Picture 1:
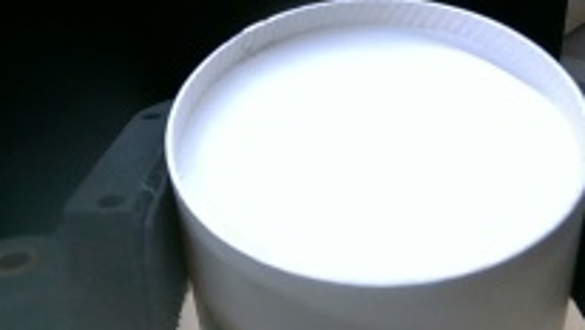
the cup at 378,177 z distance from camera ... 0.077 m
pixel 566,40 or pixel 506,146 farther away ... pixel 566,40
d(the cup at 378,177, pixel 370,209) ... 0.005 m
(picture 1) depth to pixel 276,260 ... 0.067 m
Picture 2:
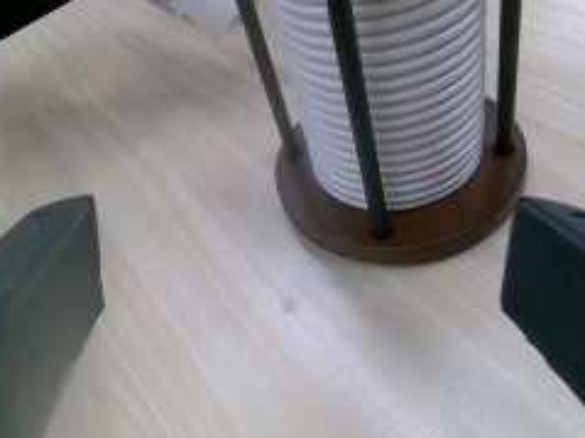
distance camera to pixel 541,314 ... 0.092 m
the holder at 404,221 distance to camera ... 0.211 m
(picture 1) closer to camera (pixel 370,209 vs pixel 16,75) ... pixel 370,209
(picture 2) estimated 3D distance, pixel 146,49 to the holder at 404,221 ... 0.258 m
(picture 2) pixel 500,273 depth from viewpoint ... 0.202 m
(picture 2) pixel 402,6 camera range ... 0.153 m
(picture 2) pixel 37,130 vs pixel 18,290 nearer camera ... pixel 18,290
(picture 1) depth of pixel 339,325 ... 0.068 m
